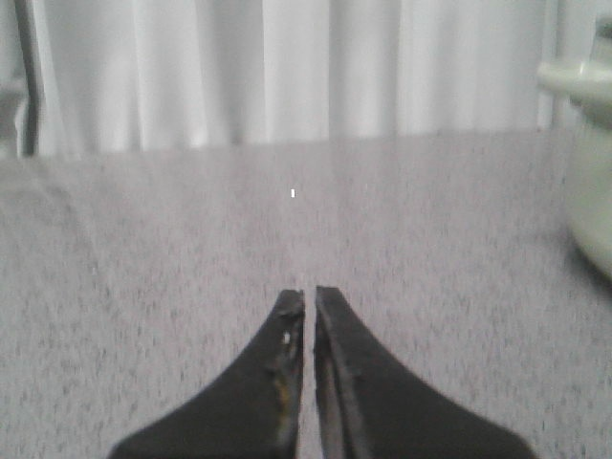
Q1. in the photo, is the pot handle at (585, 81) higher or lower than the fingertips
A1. higher

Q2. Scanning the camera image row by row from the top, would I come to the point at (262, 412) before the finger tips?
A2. no

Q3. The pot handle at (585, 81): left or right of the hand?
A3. right

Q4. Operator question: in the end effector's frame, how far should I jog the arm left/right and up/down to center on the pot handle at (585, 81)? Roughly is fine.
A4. right by 13 centimetres / up by 5 centimetres

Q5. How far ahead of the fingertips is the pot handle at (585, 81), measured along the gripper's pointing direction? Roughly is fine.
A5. approximately 13 centimetres

